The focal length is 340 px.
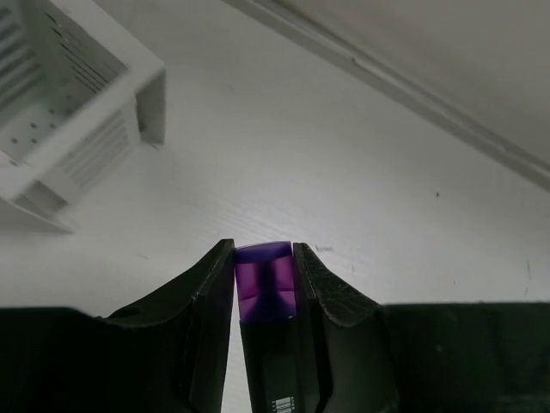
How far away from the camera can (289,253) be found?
0.130m

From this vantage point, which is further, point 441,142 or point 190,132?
point 441,142

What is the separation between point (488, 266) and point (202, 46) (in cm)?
41.4

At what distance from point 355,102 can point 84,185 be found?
0.291m

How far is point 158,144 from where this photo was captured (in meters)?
0.309

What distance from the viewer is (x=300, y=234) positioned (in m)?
0.338

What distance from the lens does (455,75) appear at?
39.7cm

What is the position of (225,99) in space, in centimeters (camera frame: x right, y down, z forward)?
(-5.2, -11.2, 33.7)

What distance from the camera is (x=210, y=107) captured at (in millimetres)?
331

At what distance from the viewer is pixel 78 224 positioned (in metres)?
0.278

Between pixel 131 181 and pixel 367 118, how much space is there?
26.4 centimetres

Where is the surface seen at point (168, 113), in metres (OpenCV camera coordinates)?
(-0.103, -0.093, 0.318)

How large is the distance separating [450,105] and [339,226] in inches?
9.38

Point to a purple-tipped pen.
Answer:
(265,280)

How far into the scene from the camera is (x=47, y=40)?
0.696 feet

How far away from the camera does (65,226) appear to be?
27.0 cm

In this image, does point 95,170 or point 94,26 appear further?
point 95,170

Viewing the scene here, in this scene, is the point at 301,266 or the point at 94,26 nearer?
the point at 301,266
